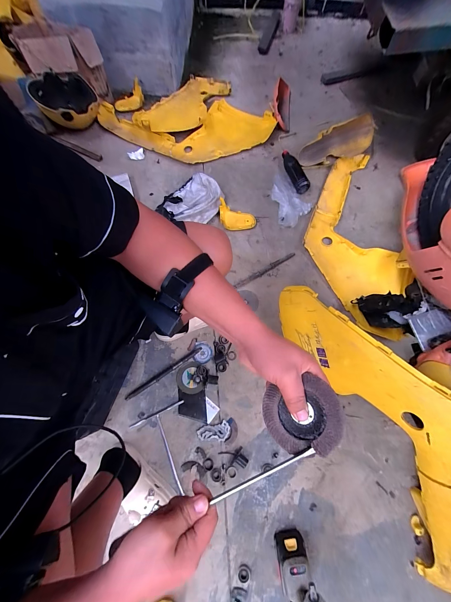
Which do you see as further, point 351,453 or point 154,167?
point 154,167

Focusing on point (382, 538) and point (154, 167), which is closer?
point (382, 538)

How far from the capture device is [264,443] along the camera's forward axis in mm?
759

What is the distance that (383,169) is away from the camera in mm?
1180

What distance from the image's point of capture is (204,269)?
1.066 ft

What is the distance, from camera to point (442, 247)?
45.8 centimetres

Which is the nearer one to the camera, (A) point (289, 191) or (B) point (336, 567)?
(B) point (336, 567)

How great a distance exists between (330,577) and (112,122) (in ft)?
6.01

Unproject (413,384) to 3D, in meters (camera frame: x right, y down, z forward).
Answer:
(0.405, 0.178, 0.511)

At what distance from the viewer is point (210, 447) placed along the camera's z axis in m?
0.76

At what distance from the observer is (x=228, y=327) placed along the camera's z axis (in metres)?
0.32

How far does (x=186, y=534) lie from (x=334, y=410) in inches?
8.60

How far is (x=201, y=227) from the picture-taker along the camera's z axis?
414 millimetres

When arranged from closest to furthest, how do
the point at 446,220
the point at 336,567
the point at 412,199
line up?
1. the point at 446,220
2. the point at 412,199
3. the point at 336,567

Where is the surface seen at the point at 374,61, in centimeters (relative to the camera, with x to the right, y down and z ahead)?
(84.8, -136.7, 135.8)

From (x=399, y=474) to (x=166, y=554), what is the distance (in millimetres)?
842

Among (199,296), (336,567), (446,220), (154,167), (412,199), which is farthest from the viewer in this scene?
(154,167)

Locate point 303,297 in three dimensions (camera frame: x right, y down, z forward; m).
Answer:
(0.227, -0.009, 0.691)

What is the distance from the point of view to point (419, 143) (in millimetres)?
1105

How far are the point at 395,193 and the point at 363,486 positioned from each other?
1188 millimetres

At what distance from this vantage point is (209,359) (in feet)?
2.75

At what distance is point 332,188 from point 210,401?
1.07 metres

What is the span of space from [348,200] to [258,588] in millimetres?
1412
